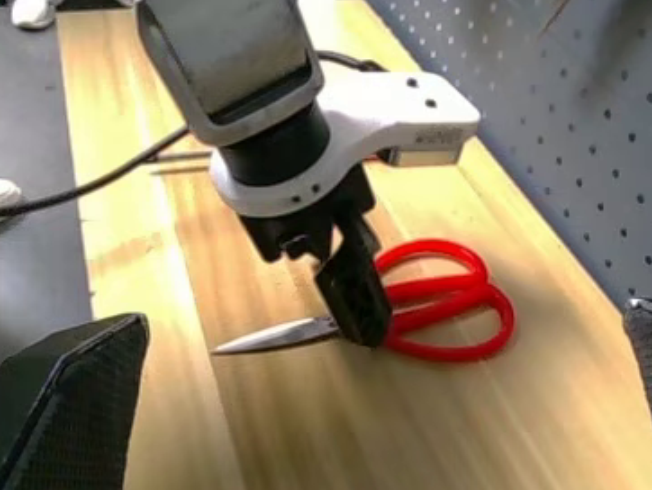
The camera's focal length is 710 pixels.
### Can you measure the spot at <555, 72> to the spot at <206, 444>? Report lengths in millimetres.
Approximately 306 millimeters.

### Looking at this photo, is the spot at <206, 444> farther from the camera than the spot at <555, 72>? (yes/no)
No.

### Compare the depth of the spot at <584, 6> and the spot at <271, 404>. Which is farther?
The spot at <584, 6>.

